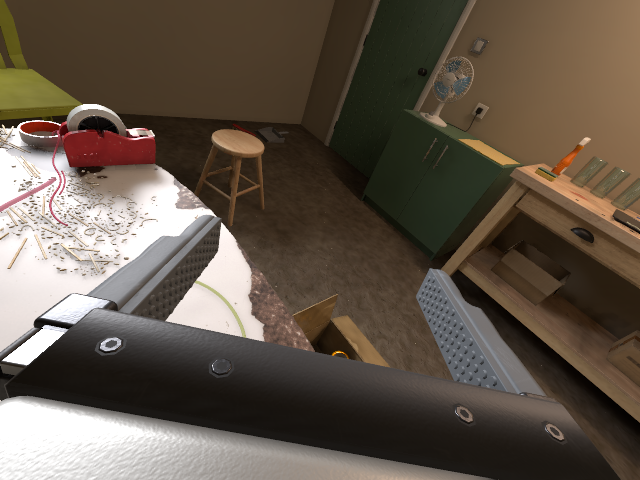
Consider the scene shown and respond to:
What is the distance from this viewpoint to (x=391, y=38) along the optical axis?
7.986 ft

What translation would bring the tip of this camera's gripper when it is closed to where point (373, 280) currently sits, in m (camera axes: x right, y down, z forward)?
(0.333, 0.244, 1.637)

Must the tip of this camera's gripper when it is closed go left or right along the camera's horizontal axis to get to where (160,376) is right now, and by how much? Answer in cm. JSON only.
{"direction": "left", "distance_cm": 3.1}

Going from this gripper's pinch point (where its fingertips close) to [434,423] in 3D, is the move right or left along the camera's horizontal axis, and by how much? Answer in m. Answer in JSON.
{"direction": "right", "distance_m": 0.020}

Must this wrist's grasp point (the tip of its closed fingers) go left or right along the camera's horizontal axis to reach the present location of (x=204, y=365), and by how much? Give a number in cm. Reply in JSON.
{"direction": "left", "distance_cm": 2.4}

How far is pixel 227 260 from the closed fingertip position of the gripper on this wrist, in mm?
477

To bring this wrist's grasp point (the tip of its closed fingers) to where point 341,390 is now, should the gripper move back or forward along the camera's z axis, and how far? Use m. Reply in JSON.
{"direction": "back", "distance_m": 0.095}

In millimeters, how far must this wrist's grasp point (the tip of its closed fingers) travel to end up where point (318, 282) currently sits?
1492

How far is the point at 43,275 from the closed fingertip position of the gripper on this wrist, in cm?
52.8

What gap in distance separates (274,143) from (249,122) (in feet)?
1.514

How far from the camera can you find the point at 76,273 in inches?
18.35

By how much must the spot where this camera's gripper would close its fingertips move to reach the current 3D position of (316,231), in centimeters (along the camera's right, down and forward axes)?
(-2.7, -6.9, 182.9)

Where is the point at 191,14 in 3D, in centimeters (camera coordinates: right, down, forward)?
(-98.5, -172.8, 218.6)

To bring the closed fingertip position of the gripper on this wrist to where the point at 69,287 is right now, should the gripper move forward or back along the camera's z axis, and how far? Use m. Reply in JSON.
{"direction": "forward", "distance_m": 0.294}

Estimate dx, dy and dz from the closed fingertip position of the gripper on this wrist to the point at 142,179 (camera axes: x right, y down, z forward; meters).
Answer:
(-0.433, -0.157, 0.540)

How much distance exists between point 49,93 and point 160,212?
1405mm

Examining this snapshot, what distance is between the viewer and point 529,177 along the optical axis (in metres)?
1.450

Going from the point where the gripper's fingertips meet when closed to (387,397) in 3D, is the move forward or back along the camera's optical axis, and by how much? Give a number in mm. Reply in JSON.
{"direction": "back", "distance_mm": 94}

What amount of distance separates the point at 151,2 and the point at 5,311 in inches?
98.92

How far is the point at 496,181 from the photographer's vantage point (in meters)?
1.759
